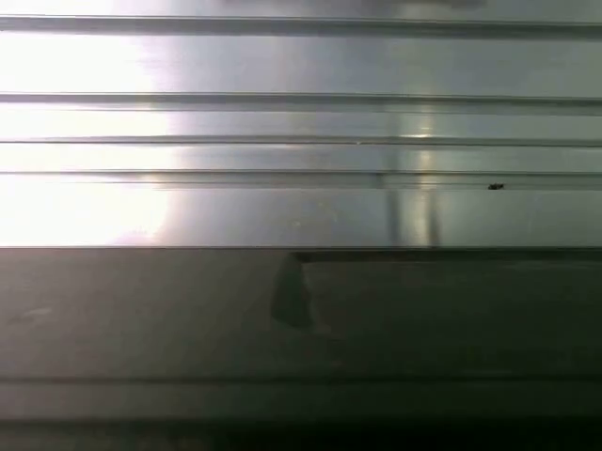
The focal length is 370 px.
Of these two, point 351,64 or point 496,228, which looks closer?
point 351,64

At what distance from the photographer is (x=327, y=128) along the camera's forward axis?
20.3 cm

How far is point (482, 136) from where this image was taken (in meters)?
0.21

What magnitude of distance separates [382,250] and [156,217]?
0.13 m

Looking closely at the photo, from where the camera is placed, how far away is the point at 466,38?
0.644 feet

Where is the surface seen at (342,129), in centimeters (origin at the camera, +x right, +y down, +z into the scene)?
(2.4, -5.5, 20.3)

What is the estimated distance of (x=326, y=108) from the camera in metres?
0.20

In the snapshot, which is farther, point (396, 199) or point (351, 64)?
point (396, 199)

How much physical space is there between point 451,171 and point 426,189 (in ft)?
0.05

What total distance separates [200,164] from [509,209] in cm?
17.8

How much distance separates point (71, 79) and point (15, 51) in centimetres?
3.1

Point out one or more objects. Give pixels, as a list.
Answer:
- dark flat case wall [187,319]

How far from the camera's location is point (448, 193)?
214 millimetres

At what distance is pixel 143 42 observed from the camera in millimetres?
192

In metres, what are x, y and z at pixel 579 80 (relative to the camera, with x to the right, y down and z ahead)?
(0.153, -0.082, 0.202)

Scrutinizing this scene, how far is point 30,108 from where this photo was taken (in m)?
0.20

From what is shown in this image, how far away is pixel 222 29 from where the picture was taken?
19.1cm
